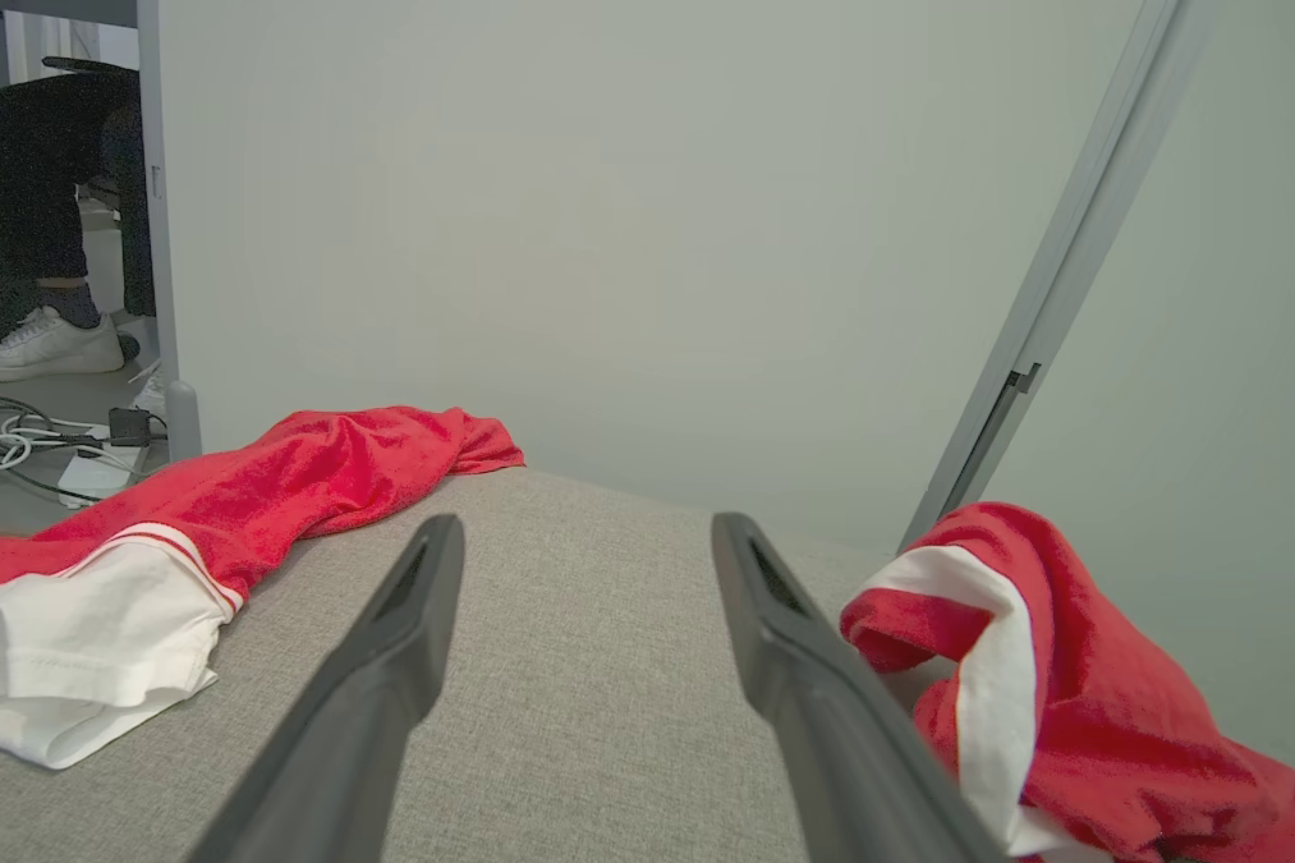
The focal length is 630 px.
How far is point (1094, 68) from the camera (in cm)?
54.7
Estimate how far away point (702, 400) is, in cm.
71.4
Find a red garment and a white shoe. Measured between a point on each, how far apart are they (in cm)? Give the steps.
Red garment: pixel (336, 468), depth ≈ 38.8 cm
White shoe: pixel (46, 347), depth ≈ 124.9 cm
Difference across the image ≈ 98.6 cm
Depth difference = 124.9 - 38.8 = 86.1 cm
Distance = √(difference across the image² + depth difference²) = √(98.6² + 86.1²) = 130.9 cm
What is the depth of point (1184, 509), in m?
0.679
